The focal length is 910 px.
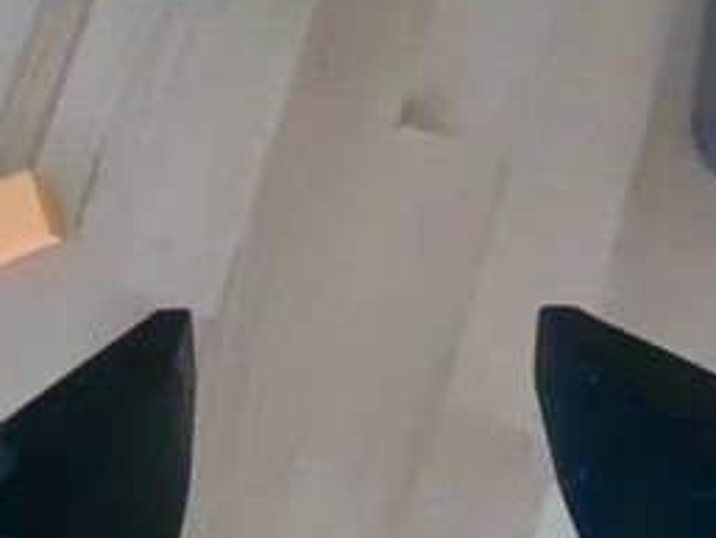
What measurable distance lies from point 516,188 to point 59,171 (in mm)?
191

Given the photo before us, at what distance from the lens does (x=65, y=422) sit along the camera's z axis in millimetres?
74

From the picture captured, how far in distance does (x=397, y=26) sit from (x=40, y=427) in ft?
1.070

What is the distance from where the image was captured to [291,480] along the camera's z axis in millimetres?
361

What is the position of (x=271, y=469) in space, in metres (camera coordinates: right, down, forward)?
(-0.035, 0.078, 0.361)

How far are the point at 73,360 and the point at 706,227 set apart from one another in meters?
0.259

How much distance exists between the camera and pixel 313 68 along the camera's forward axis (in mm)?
375

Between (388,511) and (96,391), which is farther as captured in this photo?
(388,511)

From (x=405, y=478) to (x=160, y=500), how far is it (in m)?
0.282

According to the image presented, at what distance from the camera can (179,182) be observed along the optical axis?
1.223 feet

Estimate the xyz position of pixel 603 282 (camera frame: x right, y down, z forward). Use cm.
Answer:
(9.5, 0.5, 36.2)

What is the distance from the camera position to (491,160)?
36.8cm

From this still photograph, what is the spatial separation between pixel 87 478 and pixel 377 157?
1.022 feet

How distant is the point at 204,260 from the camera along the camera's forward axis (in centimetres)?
36.9

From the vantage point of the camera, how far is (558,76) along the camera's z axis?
0.370 metres

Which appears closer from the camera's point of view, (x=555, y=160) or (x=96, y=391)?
(x=96, y=391)

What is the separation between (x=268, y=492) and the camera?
1.184 feet

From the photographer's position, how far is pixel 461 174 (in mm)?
368

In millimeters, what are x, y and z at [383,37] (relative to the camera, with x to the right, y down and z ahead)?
(10, -98, 375)

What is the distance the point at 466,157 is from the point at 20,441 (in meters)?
0.312
